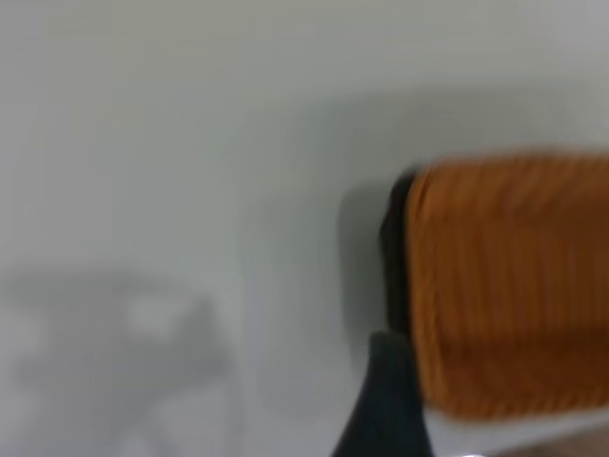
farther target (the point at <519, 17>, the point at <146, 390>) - The point at <519, 17>.
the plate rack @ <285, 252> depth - Can't see any plate rack.
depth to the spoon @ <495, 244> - Can't see any spoon.
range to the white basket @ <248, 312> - No white basket visible.
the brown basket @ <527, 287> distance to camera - 561 mm.
